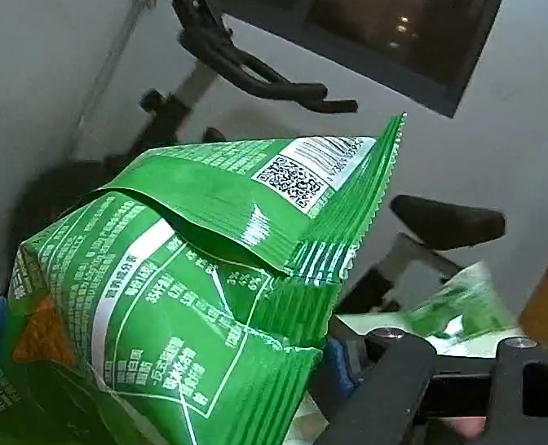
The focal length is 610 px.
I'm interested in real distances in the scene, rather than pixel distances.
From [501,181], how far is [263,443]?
140.1 cm

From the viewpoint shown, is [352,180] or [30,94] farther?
[30,94]

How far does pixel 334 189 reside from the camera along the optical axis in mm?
134

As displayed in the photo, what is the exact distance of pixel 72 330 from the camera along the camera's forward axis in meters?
0.10

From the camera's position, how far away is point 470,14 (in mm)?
1458

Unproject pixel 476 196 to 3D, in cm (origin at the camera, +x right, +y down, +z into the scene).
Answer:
(49.0, -5.1, 141.1)

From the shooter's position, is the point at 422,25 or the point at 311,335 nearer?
the point at 311,335

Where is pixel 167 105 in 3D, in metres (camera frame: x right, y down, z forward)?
(-0.236, -0.261, 1.332)

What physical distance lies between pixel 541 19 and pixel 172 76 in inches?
39.76

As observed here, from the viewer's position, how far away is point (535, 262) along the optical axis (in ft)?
4.47

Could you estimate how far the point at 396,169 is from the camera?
4.830 ft

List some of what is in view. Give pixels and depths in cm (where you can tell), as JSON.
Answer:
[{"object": "pale bag", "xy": [457, 308]}, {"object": "crumpled green snack bag", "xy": [188, 300], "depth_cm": 10.8}]

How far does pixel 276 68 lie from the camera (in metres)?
1.53

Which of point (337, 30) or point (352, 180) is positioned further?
point (337, 30)

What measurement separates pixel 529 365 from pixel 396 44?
156.3 cm

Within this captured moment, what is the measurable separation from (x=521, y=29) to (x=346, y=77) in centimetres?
46.7

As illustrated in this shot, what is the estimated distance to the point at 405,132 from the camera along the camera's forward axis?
4.808 feet

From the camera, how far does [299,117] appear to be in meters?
1.53
